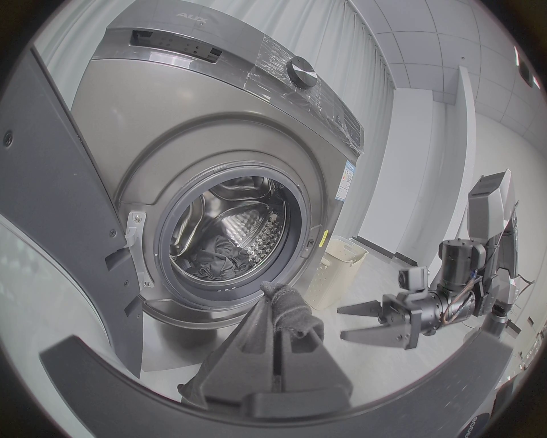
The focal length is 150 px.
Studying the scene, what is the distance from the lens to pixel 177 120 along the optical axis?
0.136 metres

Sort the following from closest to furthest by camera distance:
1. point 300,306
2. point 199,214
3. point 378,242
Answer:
1. point 300,306
2. point 199,214
3. point 378,242

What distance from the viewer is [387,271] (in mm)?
1435

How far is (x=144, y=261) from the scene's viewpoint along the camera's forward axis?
0.567 feet

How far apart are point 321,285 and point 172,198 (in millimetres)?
758

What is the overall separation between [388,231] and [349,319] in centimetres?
188.1

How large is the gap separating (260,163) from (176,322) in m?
0.356

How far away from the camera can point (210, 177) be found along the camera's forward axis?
0.192 meters

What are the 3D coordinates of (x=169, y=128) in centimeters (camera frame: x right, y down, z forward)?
(-12.3, -10.7, 13.5)

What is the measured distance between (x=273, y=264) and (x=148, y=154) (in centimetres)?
38.4

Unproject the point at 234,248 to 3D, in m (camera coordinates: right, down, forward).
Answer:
(-0.146, 0.113, 0.541)

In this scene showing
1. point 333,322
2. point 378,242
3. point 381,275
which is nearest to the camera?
point 333,322

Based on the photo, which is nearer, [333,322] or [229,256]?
[229,256]

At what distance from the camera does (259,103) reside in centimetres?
17.9

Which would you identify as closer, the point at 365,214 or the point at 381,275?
the point at 381,275

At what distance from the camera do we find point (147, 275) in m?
0.181

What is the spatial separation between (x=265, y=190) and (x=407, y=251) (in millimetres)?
2589

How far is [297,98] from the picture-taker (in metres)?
0.202

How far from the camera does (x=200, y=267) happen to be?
1.276 ft

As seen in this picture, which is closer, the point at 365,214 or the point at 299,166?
the point at 299,166

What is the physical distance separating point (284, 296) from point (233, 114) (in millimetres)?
217

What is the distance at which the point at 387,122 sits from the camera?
1.677 metres

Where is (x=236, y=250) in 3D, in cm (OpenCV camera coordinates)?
(-14.1, 12.1, 54.3)
